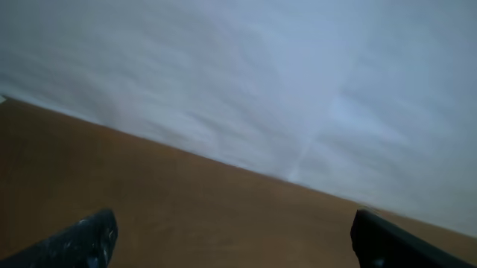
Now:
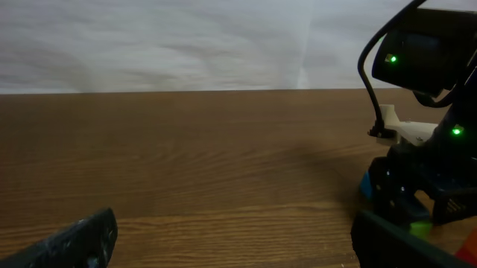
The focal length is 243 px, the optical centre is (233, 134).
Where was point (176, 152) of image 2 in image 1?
[166, 221]
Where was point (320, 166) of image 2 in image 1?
out of view
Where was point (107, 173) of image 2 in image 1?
hidden
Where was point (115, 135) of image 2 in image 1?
[120, 185]
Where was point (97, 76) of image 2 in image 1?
[122, 117]
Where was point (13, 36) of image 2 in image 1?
[69, 69]
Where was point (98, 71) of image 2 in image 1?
[125, 114]
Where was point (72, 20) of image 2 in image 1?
[122, 72]
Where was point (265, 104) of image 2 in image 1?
[255, 190]
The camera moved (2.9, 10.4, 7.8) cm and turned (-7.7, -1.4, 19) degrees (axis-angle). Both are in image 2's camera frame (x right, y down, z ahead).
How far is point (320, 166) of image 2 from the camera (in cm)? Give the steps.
In image 1: out of view, so can't triangulate
Estimated depth ≈ 38.0 cm
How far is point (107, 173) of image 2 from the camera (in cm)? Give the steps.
In image 1: hidden, so can't triangulate
Estimated depth ≈ 35.2 cm
